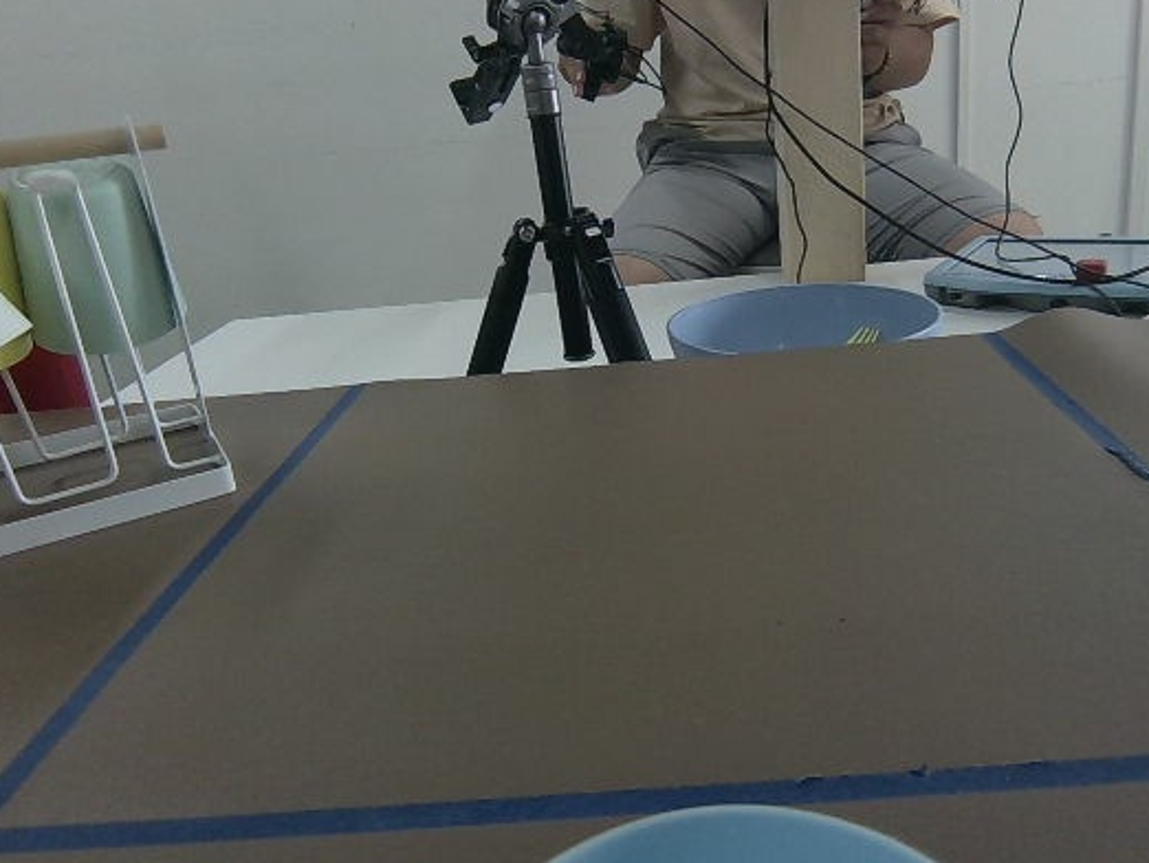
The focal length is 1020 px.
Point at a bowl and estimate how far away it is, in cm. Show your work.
Pixel: (797, 313)
Opposite edges: (667, 328), (937, 303)
Size in the image = √((937 - 667)² + (328 - 303)²) = 271 px
Real size ≈ 19.6 cm
Distance from the camera = focal length · real size / size in the image = 1020 · 19.6 / 271 = 73.8 cm
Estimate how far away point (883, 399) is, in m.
0.547
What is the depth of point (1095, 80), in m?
2.410
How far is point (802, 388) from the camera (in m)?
0.573
